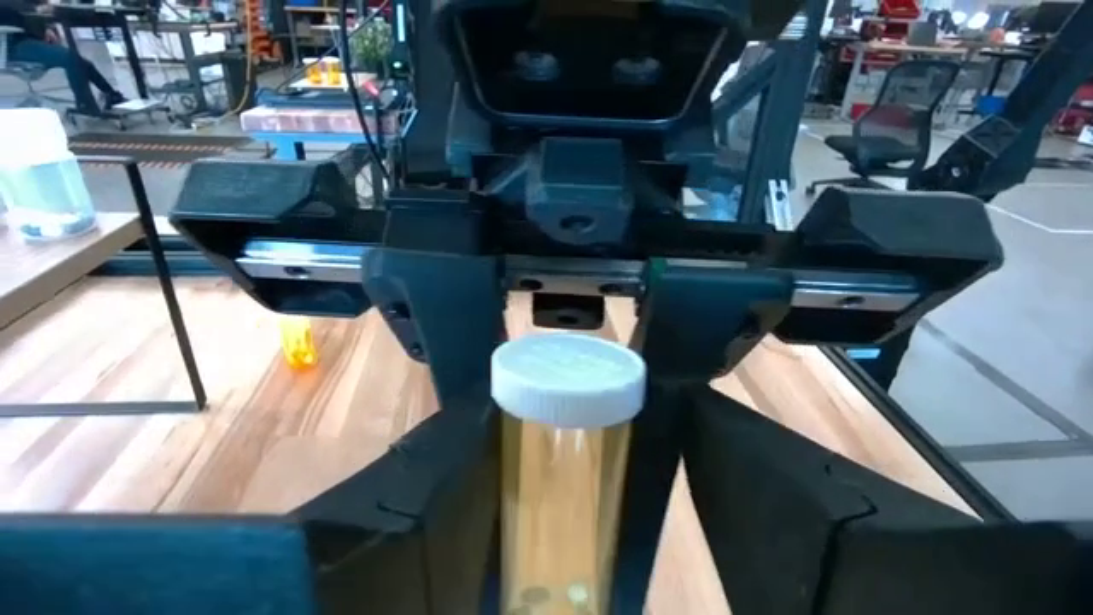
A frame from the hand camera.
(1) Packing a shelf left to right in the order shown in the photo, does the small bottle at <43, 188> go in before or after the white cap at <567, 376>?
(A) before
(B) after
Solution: A
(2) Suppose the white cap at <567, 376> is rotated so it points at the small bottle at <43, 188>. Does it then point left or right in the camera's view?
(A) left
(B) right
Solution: A
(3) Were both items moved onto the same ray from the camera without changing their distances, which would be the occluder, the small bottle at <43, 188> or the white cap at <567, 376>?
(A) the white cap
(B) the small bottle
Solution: A
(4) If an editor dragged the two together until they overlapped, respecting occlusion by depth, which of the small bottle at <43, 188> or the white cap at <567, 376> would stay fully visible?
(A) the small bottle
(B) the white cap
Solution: B
